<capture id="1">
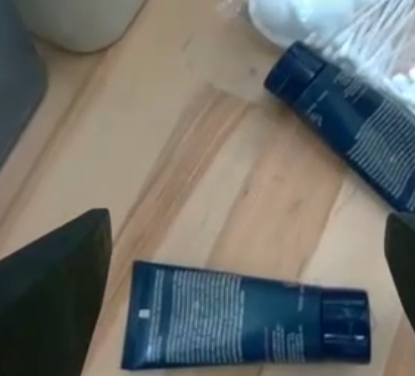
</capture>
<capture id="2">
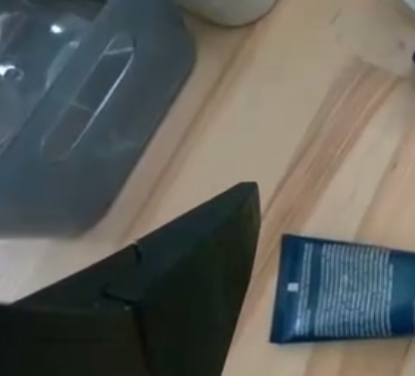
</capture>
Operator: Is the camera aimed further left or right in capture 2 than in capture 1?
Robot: left
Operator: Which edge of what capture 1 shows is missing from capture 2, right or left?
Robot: right
